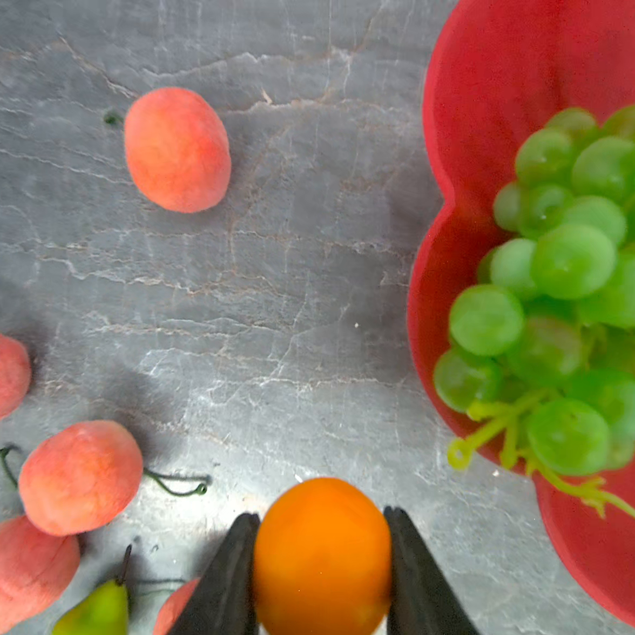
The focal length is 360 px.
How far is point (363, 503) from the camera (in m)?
0.081
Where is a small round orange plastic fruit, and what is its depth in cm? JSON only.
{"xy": [321, 574], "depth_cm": 7.1}
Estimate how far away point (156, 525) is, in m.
0.171
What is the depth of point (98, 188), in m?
0.173
